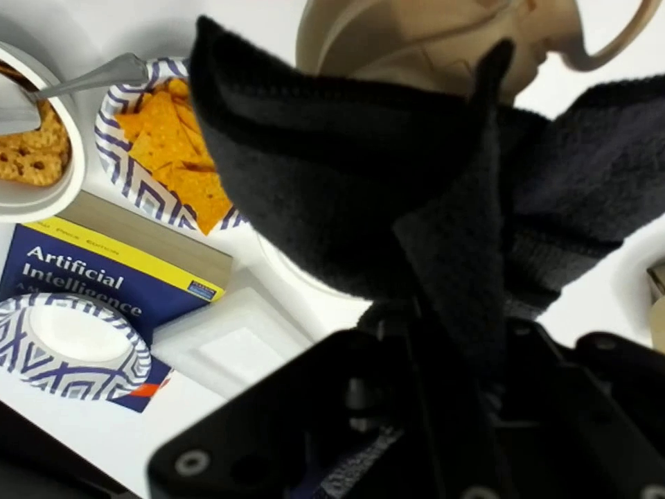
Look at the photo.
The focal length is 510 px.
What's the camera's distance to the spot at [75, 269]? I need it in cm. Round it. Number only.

48

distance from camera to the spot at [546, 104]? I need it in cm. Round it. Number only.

42

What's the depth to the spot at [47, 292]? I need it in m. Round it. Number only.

0.46

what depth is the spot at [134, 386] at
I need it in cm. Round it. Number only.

53

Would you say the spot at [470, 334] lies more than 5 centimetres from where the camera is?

yes

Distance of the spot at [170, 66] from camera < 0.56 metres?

yes

